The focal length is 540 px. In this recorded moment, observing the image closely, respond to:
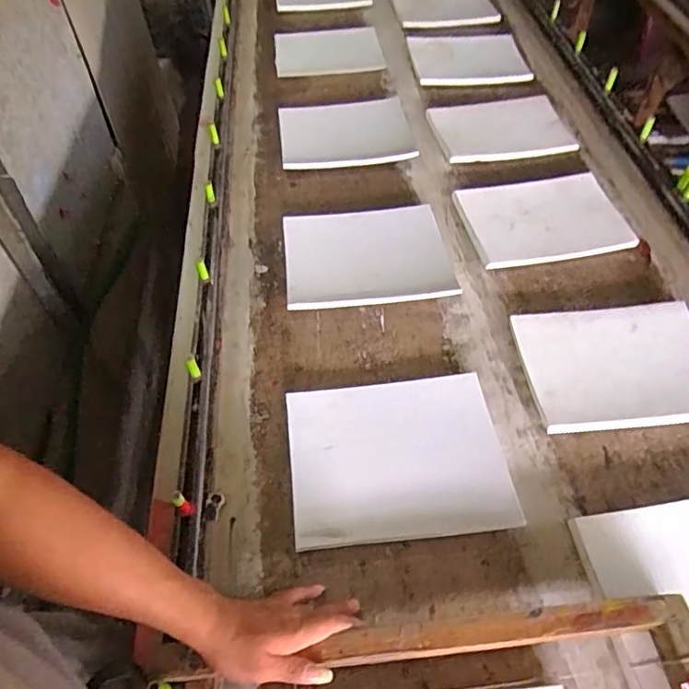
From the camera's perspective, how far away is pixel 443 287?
2.806 feet

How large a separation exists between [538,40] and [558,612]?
1254 millimetres

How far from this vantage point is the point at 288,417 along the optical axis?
2.403ft

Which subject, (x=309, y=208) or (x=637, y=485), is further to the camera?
(x=309, y=208)

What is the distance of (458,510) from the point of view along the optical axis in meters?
0.653

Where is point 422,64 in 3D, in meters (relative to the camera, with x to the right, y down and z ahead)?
(0.177, -0.637, 1.241)

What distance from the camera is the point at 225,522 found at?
66.3 cm

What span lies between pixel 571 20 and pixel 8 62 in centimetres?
180.4

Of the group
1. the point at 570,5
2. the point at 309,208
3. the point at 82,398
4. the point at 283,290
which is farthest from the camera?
the point at 570,5

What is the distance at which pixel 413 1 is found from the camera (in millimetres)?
1405

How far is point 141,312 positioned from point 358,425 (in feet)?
3.167

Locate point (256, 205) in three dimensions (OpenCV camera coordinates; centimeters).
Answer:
(-15.9, -25.1, 98.5)

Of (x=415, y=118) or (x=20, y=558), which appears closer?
(x=20, y=558)

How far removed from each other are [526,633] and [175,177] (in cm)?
137.0

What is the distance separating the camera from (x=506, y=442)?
711 mm

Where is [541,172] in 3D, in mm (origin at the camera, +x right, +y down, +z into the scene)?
(367, -320, 1016)

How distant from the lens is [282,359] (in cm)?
79.3

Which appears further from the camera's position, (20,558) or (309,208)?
(309,208)

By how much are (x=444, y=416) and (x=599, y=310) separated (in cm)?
30.9

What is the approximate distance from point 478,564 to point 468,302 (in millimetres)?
393

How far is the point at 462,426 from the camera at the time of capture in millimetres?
714

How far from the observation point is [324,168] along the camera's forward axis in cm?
102.9

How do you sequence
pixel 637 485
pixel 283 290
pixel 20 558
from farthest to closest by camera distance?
1. pixel 283 290
2. pixel 637 485
3. pixel 20 558
